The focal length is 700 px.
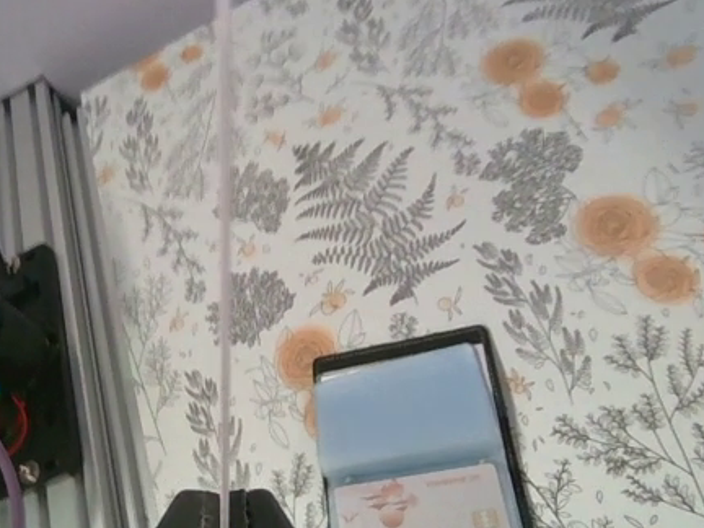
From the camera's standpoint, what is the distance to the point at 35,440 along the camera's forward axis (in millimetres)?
449

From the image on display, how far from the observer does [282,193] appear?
20.13 inches

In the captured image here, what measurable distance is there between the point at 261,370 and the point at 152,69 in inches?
12.76

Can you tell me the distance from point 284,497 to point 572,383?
0.171m

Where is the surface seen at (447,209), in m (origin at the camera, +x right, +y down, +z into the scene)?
(0.058, -0.035, 0.470)

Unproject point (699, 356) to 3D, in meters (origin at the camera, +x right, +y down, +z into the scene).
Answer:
(0.173, 0.047, 0.392)

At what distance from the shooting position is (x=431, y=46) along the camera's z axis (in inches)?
21.32

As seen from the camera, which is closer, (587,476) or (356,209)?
(587,476)

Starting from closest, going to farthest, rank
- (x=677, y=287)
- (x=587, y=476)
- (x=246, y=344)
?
(x=587, y=476) → (x=677, y=287) → (x=246, y=344)

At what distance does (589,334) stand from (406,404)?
10.6cm

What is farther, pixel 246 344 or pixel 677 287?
pixel 246 344

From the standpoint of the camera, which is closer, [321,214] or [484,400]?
[484,400]

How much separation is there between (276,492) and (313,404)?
5.7 centimetres

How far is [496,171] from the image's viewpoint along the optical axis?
47.6 cm

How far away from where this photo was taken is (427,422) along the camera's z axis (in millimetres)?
389

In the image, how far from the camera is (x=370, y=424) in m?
0.396

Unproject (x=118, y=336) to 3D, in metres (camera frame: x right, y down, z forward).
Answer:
(-0.170, 0.053, 0.488)

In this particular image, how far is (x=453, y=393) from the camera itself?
394mm

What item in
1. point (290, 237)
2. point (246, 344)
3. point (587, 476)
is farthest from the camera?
point (290, 237)

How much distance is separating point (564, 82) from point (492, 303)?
166mm

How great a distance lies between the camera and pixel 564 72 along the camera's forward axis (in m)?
0.499

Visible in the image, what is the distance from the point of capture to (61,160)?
23.68 inches

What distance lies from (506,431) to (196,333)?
0.208 meters
